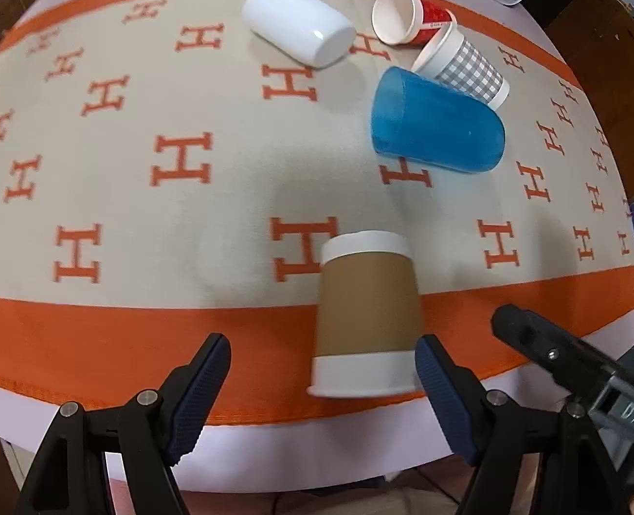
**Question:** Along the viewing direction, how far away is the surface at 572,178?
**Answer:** 29.2 centimetres

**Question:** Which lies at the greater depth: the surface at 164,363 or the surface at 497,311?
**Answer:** the surface at 164,363

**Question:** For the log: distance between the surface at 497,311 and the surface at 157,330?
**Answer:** 20.4 centimetres

